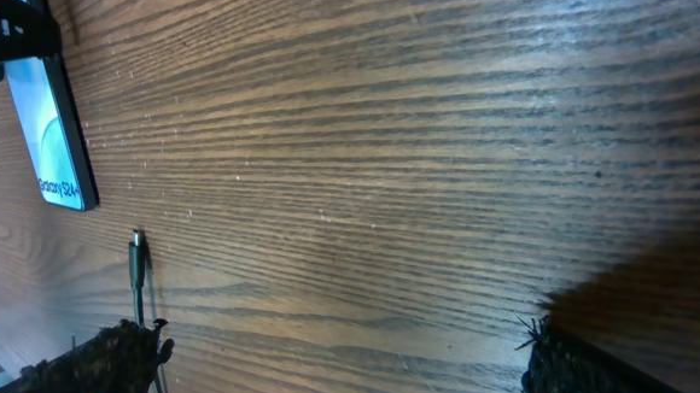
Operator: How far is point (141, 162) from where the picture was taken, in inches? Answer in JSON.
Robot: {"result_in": 7.7}
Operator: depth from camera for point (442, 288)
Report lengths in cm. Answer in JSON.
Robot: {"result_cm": 11.4}
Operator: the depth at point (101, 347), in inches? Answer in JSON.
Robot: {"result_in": 2.9}
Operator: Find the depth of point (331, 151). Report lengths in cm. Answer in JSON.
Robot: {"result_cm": 12.5}
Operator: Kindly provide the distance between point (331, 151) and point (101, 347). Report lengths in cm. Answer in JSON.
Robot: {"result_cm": 7.9}
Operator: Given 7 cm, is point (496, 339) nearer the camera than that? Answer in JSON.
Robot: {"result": false}
